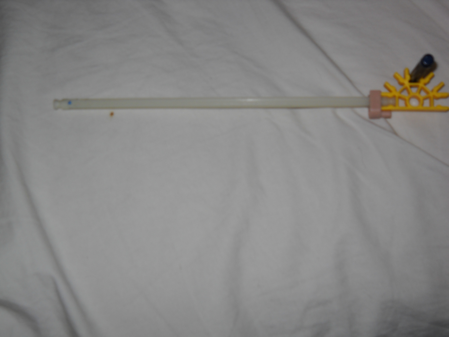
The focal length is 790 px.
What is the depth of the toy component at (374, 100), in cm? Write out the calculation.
Endpoints: (57, 107), (435, 63)
Real size ~ 19.9 cm
Apparent size = sqrt((435 - 57)**2 + (107 - 63)**2) = 381 px
Depth = focal length * real size / apparent size = 790 * 19.9 / 381 = 41.3 cm
